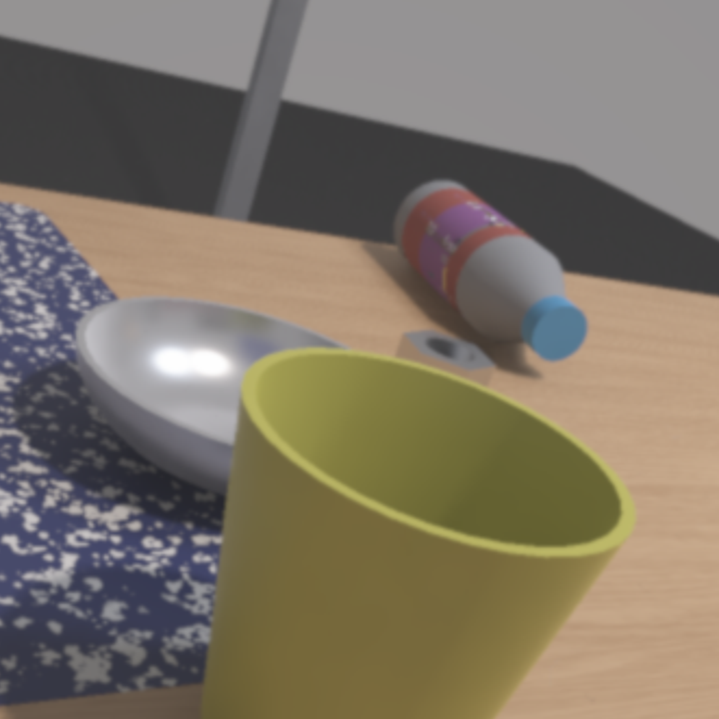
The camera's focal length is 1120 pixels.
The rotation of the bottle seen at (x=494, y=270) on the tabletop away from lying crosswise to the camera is 71 deg.
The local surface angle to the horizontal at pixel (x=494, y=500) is 81 deg.
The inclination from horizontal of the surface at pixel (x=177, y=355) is 47 deg.
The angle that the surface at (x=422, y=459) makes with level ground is 81 deg.
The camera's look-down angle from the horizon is 19 deg.
